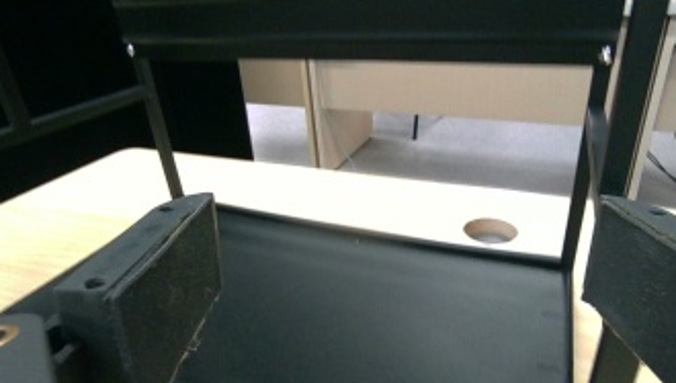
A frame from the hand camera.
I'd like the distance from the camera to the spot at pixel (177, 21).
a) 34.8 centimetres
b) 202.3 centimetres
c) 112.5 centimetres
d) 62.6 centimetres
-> a
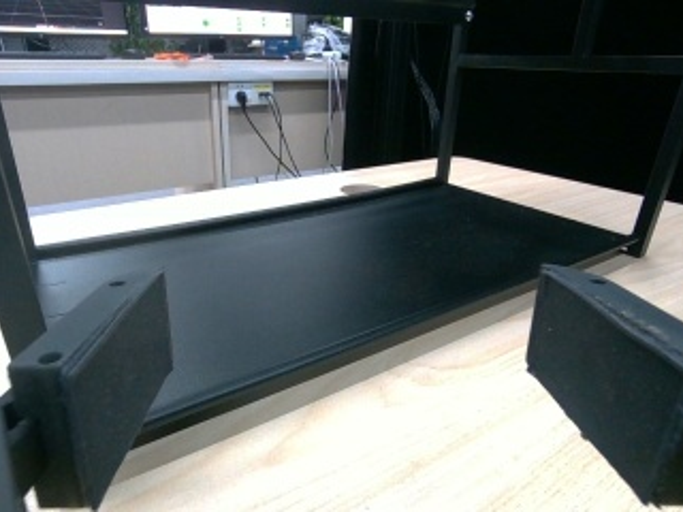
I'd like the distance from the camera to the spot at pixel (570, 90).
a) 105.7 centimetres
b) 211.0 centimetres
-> a
